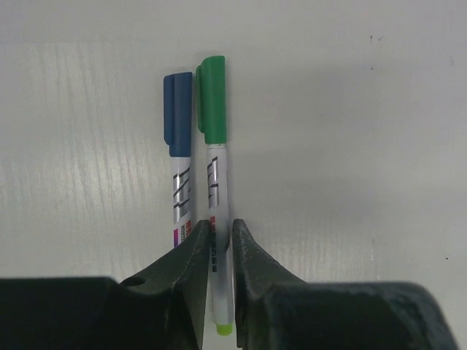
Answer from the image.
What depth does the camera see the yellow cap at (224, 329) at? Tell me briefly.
Depth: 151 mm.
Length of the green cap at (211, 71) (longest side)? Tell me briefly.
That's around 40 mm.
